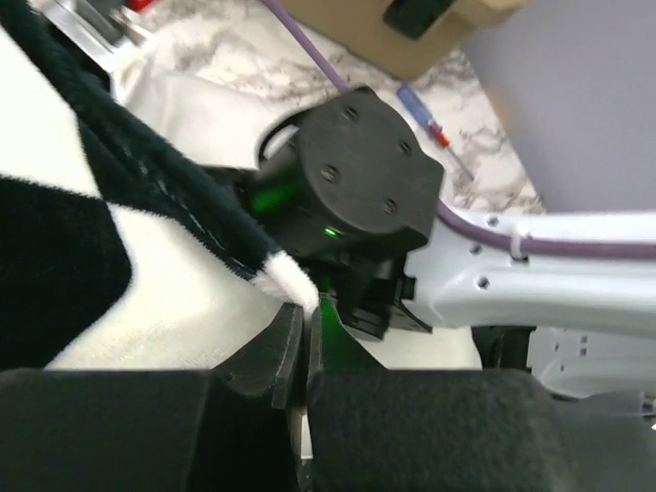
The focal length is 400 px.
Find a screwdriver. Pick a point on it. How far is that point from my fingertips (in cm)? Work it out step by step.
Where the fingertips would meet: at (313, 302), depth ≈ 14.9 cm
Screwdriver: at (415, 107), depth ≈ 55.7 cm
Forward = object depth − fingertip depth = 55.7 − 14.9 = 40.8 cm
Right of the fingertips ≈ 12.4 cm
Down from the fingertips ≈ -21.9 cm
Total distance = √(forward² + right² + down²) = √(40.8² + 12.4² + (-21.9)²) = 47.9 cm
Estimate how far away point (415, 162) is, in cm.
16.6
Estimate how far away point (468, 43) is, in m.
0.644
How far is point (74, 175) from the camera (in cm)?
16.4
